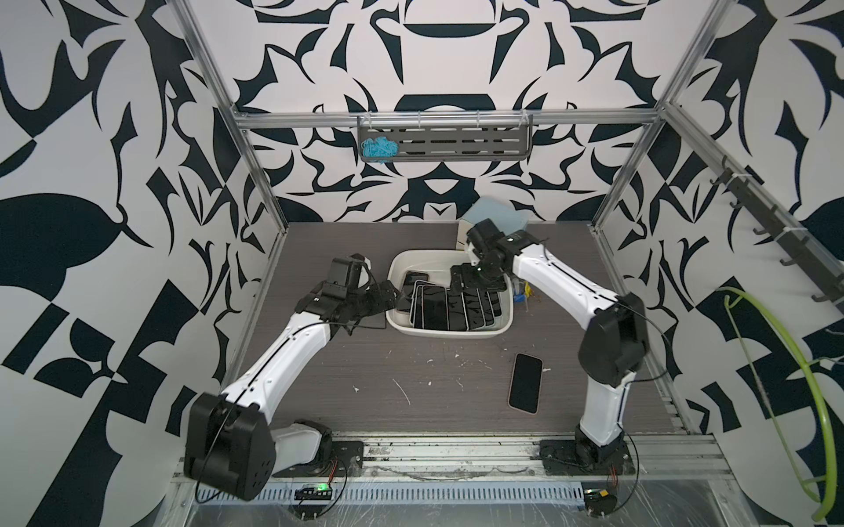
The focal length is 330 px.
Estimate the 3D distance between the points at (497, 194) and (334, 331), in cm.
79.9
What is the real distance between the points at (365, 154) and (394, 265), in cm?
33.0
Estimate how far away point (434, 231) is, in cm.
123.6
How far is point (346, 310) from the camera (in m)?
0.62
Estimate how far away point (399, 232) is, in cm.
124.8
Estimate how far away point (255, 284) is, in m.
1.12
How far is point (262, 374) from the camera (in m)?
0.46
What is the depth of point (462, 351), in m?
0.92
